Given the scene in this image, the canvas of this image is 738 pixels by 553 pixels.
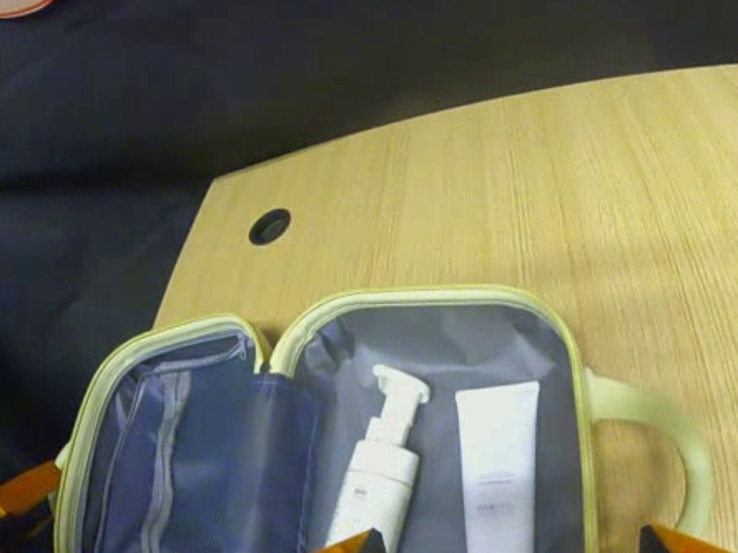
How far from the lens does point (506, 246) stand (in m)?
0.463

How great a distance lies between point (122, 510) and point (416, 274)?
0.360 meters

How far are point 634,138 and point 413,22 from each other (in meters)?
0.260

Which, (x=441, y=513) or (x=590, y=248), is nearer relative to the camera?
(x=441, y=513)

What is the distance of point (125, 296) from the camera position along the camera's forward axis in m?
0.661

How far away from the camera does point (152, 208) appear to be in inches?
26.03

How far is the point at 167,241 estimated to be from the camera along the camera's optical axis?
68.2 cm

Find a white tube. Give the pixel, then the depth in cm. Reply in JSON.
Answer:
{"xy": [497, 492], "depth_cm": 29.0}

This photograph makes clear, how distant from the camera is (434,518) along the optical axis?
308mm

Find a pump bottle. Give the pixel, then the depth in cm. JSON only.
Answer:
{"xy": [379, 472], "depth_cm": 31.2}

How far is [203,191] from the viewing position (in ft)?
2.305

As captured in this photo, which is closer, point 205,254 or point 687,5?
point 687,5

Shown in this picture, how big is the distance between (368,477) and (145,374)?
0.269 meters

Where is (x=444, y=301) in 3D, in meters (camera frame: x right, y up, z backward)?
(0.051, -0.019, -0.358)

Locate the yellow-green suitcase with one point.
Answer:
(567, 367)

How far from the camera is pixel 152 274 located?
672mm

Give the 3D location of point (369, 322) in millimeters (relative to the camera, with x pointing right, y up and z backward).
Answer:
(0, -39, -395)

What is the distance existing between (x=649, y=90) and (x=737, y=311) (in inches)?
13.39

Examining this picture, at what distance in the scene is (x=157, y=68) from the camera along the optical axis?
0.489 m

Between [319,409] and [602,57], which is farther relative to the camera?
[602,57]
